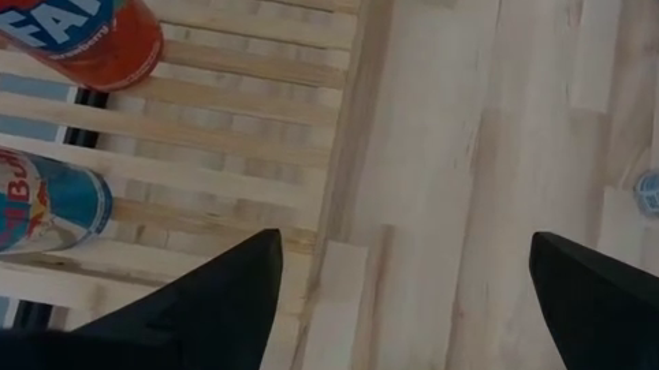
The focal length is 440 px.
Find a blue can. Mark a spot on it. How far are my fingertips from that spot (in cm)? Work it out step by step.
Where the fingertips would meet: pixel (418, 256), depth ≈ 11.0 cm
Blue can: pixel (19, 208), depth ≈ 19.6 cm
Ahead = object depth − fingertip depth = 19.6 − 11.0 = 8.6 cm
Right of the fingertips ≈ -17.1 cm
Down from the fingertips ≈ -0.6 cm
Total distance = √(ahead² + right² + down²) = √(8.6² + (-17.1)² + (-0.6)²) = 19.2 cm
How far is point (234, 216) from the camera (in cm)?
27.8
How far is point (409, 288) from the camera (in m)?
0.440
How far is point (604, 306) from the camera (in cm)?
8.0
